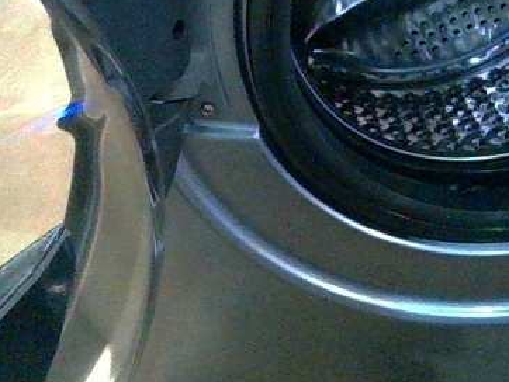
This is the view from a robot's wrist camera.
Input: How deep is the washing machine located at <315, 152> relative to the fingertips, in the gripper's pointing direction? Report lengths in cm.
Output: about 28.7 centimetres
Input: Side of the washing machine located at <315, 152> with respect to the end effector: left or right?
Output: right
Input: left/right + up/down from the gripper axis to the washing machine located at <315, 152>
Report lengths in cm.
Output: right by 4.4 centimetres; down by 14.9 centimetres
